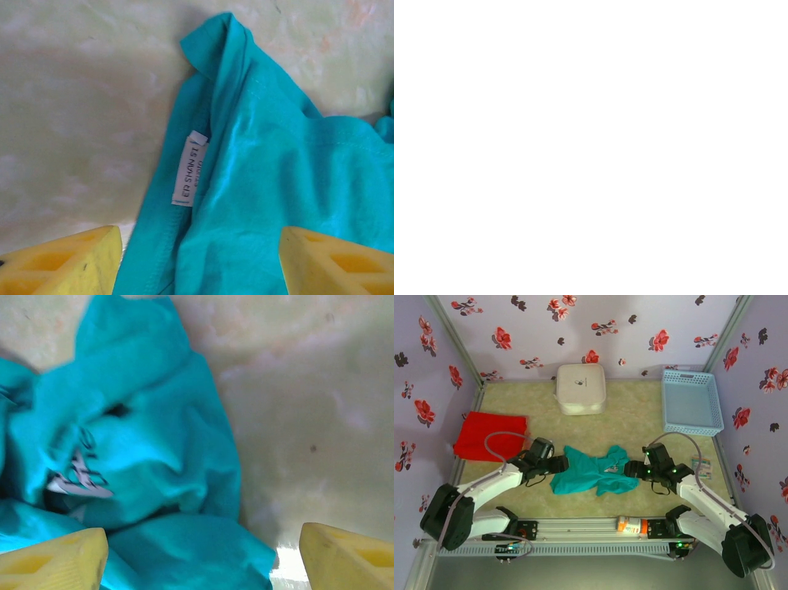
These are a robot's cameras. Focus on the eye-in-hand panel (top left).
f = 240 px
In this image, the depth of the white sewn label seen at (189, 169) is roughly 5.5 inches.
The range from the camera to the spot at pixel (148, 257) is 5.2 inches.
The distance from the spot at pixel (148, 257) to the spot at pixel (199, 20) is 5.5 inches.
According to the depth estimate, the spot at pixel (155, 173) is 5.3 inches from the camera.
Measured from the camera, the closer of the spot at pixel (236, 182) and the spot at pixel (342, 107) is the spot at pixel (236, 182).
